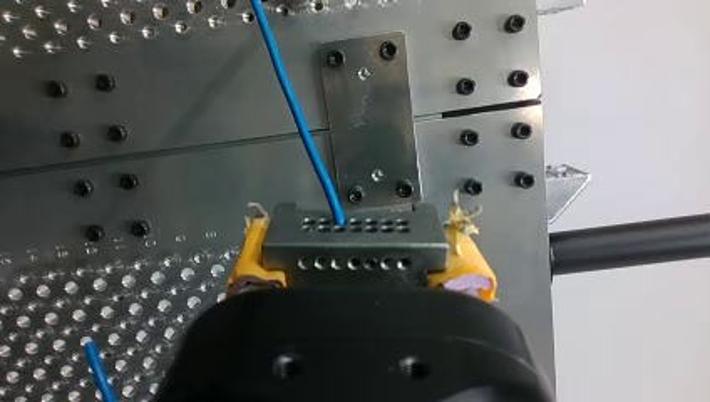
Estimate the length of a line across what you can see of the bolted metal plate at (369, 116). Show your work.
Physical size ≈ 4.8 cm
Edges: (330, 125), (410, 116)
Apparent size = √((410 - 330)² + (125 - 116)²) = 81 px
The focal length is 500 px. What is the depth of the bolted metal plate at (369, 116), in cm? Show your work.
Distance from the camera = focal length · physical size / apparent size = 500 · 4.8 / 81 = 29.6 cm
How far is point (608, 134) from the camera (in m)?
0.35
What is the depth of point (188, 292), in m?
0.34
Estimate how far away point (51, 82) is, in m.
0.31
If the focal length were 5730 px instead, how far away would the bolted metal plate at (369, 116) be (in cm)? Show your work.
Distance from the camera = focal length · physical size / apparent size = 5730 · 4.8 / 81 = 339.6 cm
